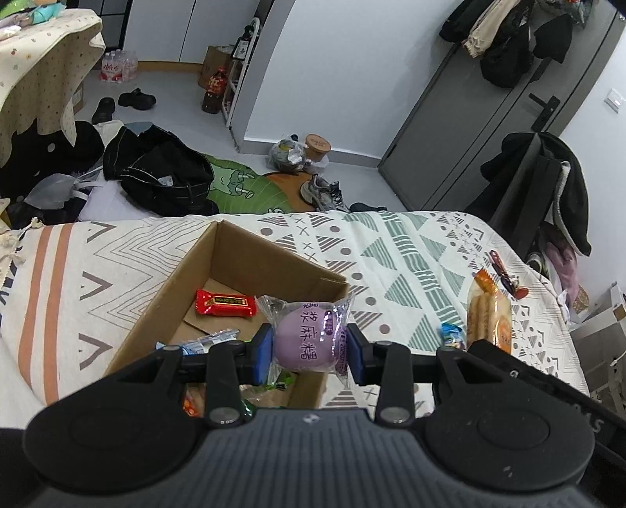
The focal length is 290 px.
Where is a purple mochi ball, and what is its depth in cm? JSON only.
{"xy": [305, 334], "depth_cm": 12.9}
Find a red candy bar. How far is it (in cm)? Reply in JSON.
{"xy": [214, 304], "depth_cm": 30.2}
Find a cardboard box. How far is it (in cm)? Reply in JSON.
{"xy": [231, 260], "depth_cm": 31.4}
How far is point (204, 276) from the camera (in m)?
0.32
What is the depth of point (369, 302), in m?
0.41
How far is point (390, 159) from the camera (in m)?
1.70
